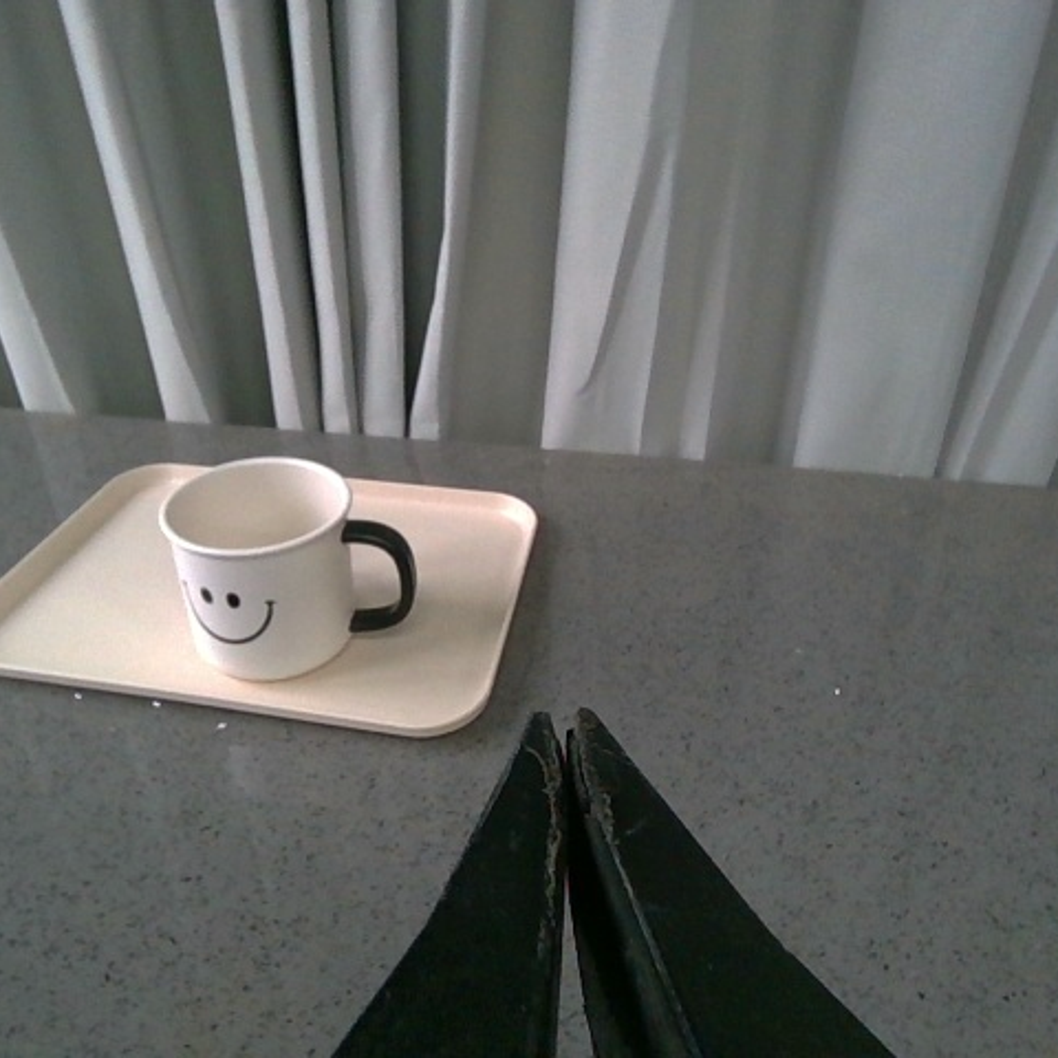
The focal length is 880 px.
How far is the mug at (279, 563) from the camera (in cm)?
43.6
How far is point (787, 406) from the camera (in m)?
0.66
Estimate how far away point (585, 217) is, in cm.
57.0
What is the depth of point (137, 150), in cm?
61.4
